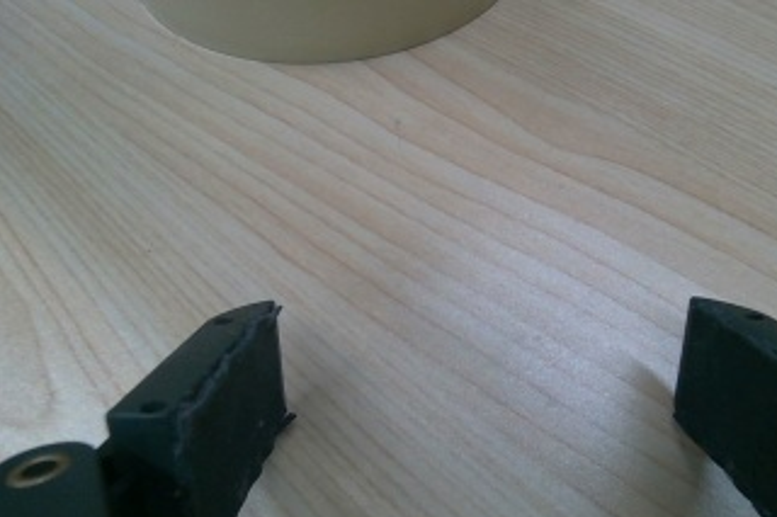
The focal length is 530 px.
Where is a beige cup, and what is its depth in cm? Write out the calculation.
Pixel: (278, 30)
Edges: (173, 31), (452, 31)
Size in the image = 452 − 173 = 279 px
True size ≈ 8.4 cm
Distance from the camera = focal length × true size / size in the image = 530 × 8.4 / 279 = 16.0 cm
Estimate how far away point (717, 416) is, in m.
0.080
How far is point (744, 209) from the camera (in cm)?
12.7
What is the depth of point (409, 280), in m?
0.118
